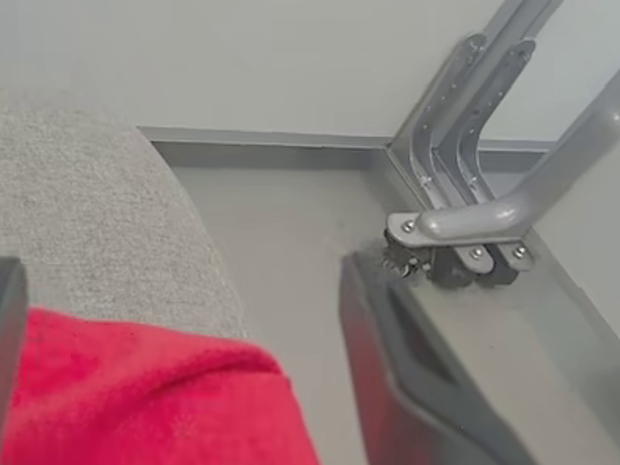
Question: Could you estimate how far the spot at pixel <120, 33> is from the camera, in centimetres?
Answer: 65.4cm from the camera.

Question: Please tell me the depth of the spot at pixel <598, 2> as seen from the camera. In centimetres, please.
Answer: It's roughly 78.5cm from the lens.

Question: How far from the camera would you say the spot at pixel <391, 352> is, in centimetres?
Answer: Estimated at 9.2cm.

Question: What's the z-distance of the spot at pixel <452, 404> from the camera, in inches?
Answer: I'd estimate 3.3in.

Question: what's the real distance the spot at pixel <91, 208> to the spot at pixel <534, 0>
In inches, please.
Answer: Approximately 24.7in.

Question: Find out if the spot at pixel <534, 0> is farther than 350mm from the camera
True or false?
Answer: true

